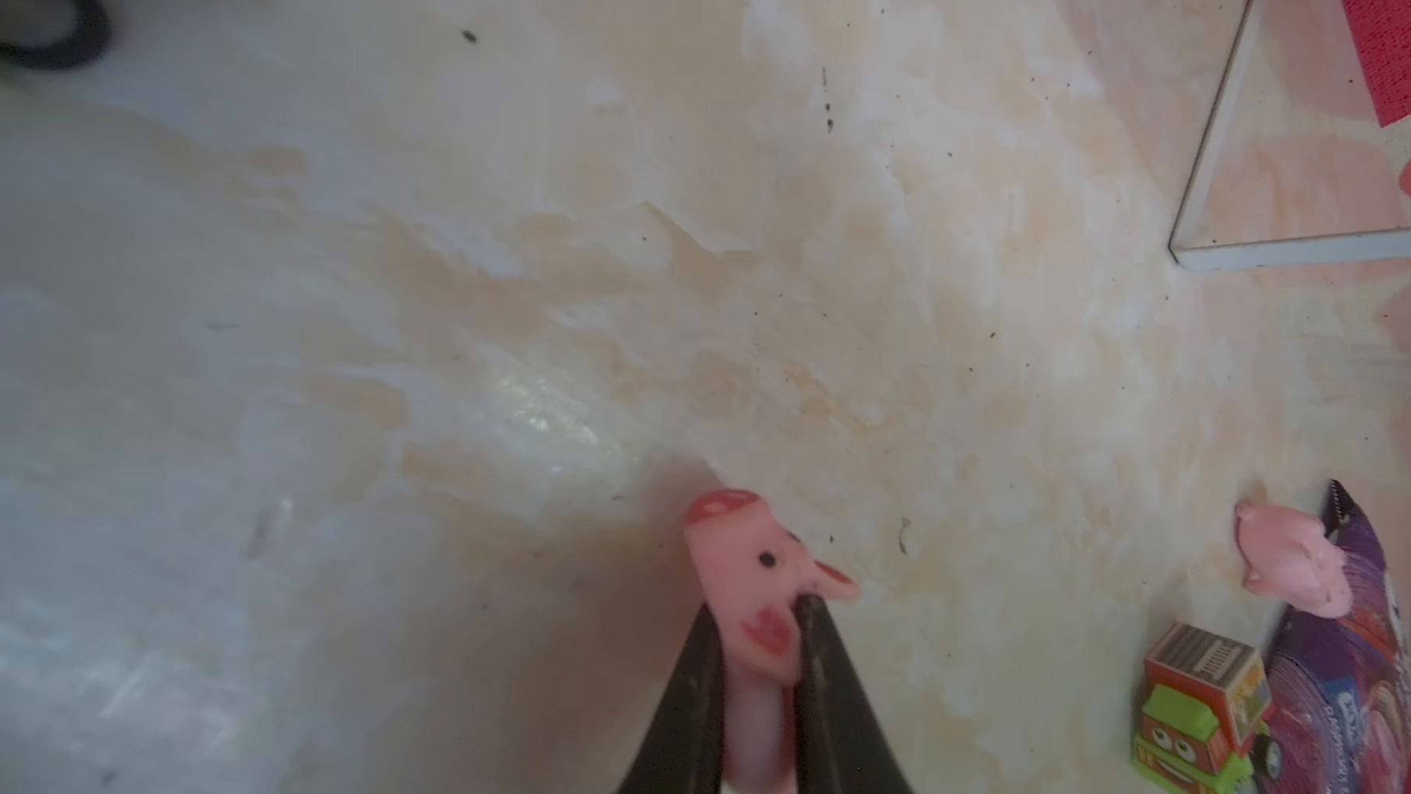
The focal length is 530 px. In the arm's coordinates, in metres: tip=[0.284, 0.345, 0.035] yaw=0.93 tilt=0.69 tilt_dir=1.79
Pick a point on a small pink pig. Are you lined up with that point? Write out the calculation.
Small pink pig: pixel (753, 568)
Spot straight below the gripper: (752, 624)
Gap right in the picture ≈ -0.002 m
Gap up in the picture ≈ 0.011 m
Picture right, in the arm's axes = (cos(yaw), sin(yaw)) = (cos(0.93), sin(0.93)) = (0.598, 0.802)
Picture up, in the arm's axes = (-sin(yaw), cos(yaw)) = (-0.802, 0.598)
Move = gap right × picture right + gap up × picture up = -0.002 × (0.598, 0.802) + 0.011 × (-0.802, 0.598) = (-0.010, 0.005) m
Target = tip + move = (0.284, 0.345) + (-0.010, 0.005) = (0.274, 0.350) m
Length of the move = √((-0.010)² + 0.005²) = 0.011 m
Lined up (within 0.02 m)? 0.011 < 0.02, so yes
